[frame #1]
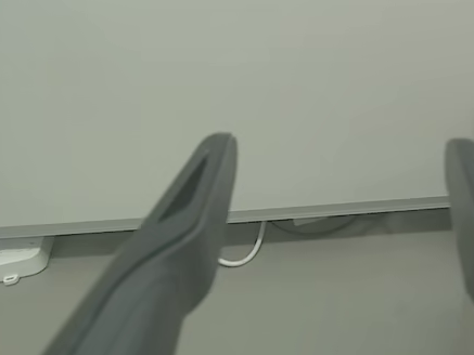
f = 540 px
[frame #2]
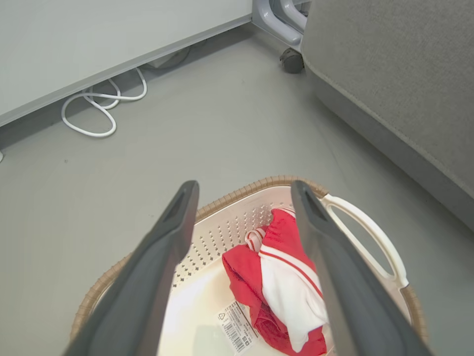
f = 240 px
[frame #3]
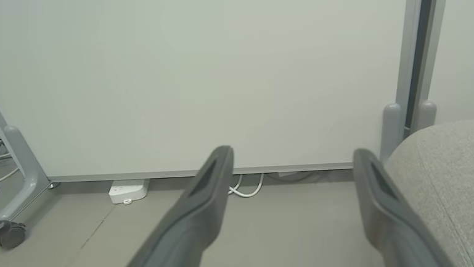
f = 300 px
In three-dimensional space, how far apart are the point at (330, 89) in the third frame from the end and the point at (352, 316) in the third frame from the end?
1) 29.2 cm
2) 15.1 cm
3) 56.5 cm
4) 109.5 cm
1)

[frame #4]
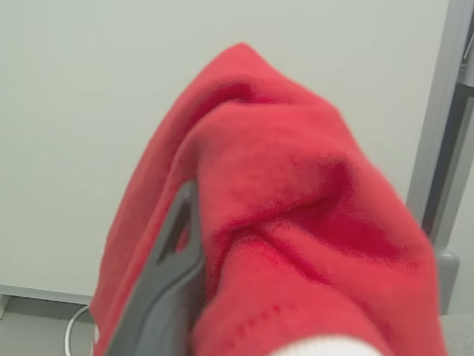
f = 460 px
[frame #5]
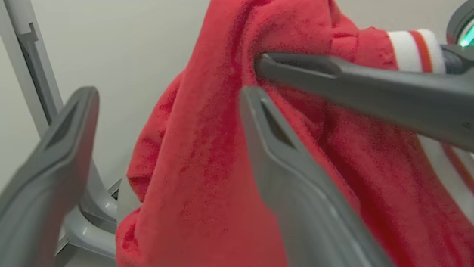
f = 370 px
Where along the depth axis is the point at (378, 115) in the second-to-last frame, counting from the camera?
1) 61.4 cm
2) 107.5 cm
1)

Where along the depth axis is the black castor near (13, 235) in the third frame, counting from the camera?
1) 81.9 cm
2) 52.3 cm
1)

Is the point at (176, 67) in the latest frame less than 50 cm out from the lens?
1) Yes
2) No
2)

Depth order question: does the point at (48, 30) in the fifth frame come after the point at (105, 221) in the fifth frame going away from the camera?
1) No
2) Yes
1)

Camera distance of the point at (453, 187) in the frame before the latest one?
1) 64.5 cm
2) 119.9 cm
1)

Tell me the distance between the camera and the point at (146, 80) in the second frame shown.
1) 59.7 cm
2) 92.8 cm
1)

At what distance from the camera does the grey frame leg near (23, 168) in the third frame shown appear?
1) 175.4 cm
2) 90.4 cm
2)

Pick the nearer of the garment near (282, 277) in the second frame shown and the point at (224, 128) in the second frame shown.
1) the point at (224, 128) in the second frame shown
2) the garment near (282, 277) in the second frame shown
2)

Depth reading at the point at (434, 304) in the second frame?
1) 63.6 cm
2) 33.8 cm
2)

